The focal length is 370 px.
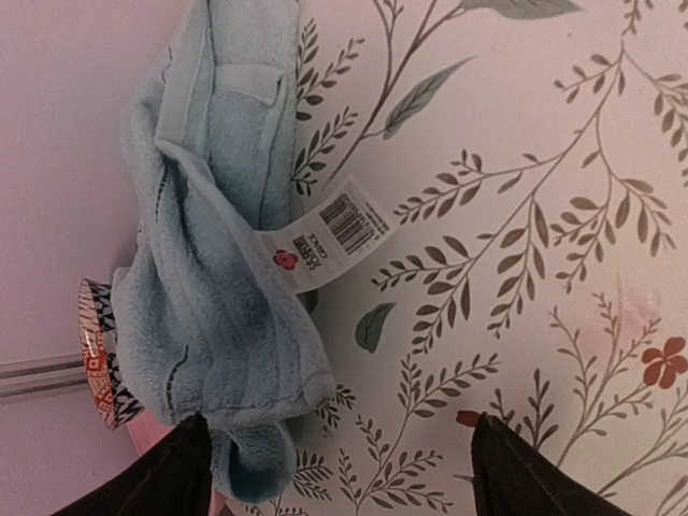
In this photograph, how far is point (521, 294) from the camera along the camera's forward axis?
96mm

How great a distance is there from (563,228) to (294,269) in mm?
89

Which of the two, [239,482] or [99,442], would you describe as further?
[99,442]

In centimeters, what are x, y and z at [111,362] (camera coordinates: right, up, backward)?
(-14.4, -6.9, -19.2)

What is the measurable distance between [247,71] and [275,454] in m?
0.178

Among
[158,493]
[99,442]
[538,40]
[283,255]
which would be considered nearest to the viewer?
[158,493]

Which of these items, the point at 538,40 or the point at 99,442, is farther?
the point at 99,442

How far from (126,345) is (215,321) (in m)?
0.050

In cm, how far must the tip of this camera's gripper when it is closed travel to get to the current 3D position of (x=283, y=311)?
4.0

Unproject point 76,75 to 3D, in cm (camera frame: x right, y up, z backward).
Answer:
(-20.6, 13.8, -21.2)

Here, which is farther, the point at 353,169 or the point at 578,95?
the point at 353,169

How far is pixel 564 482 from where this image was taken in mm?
55

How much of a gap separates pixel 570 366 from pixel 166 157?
18.2 centimetres

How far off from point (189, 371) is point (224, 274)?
0.037m

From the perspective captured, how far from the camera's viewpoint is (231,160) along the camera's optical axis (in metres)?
0.158

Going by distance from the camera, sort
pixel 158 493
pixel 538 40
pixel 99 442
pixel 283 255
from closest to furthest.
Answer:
pixel 158 493
pixel 538 40
pixel 283 255
pixel 99 442

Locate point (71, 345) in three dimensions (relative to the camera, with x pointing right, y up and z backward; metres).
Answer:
(-0.296, -0.102, -0.319)

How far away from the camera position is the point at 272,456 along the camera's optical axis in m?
0.145

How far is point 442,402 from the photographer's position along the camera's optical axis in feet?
0.375

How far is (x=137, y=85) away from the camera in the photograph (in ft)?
0.827

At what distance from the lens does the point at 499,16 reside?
0.302ft

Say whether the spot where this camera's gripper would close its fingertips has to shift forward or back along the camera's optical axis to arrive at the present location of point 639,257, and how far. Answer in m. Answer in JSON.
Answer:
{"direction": "back", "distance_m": 0.020}

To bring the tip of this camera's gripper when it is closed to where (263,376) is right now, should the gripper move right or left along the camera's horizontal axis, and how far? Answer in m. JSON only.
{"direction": "left", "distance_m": 0.024}

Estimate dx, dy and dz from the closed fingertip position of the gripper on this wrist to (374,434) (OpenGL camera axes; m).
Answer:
(0.013, -0.021, -0.040)

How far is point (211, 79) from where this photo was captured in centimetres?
17.8

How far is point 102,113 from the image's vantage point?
24.4 centimetres

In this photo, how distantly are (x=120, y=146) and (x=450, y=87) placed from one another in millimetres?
283
